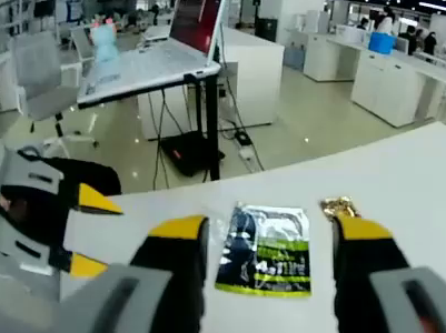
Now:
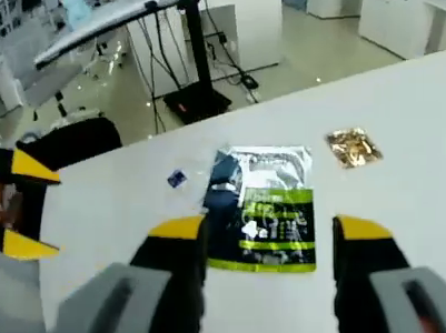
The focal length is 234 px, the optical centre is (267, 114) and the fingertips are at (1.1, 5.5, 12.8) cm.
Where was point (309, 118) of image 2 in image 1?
[308, 185]
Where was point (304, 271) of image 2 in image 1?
[302, 296]
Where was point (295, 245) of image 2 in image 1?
[295, 279]
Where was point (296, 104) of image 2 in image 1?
[298, 174]
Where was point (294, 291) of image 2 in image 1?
[293, 312]
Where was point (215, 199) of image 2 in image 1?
[235, 243]
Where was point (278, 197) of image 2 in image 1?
[283, 245]
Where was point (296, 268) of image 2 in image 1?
[296, 294]
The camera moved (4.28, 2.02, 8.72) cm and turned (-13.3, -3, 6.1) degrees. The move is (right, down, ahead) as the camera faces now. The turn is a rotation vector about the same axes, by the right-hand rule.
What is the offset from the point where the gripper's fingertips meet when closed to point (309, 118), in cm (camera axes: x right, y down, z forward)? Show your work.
Match in image 1: (308, 185)
Lens distortion: too large to triangulate
Depth by eye ≈ 34.4 cm
Right of the camera ≈ 6.4 cm
Down from the camera ≈ 0.5 cm
From the fingertips = (right, down, depth) − fingertips = (6.4, 0.5, 34.4) − (1.1, 5.5, 12.8) = (5.3, -5.0, 21.6) cm
Would closing now pinch that exact spot? no
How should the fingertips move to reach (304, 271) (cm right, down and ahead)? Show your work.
Match in image 1: (302, 296)
Lens distortion: too large to triangulate
Depth by eye ≈ 17.3 cm
Right of the camera ≈ 3.3 cm
Down from the camera ≈ 14.1 cm
From the fingertips = (right, down, depth) − fingertips = (3.3, 14.1, 17.3) − (1.1, 5.5, 12.8) = (2.2, 8.6, 4.5) cm
Would closing now pinch that exact spot? no
